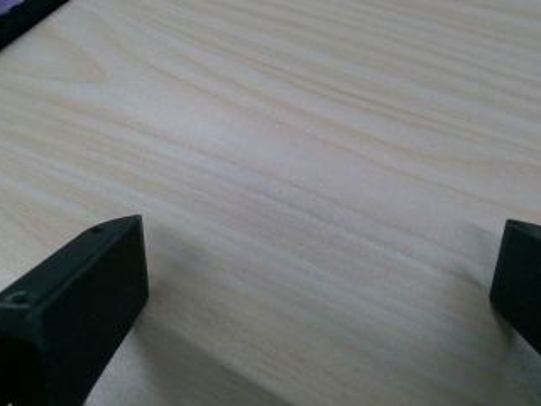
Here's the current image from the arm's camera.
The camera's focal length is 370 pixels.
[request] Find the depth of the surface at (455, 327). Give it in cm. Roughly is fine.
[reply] 9
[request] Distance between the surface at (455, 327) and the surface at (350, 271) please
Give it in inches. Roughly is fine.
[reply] 1
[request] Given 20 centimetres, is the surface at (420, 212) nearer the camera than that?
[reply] Yes
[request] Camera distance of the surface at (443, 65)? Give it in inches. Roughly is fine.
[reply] 5
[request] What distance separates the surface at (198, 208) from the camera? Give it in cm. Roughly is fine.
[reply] 11
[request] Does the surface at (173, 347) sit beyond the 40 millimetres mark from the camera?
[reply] Yes
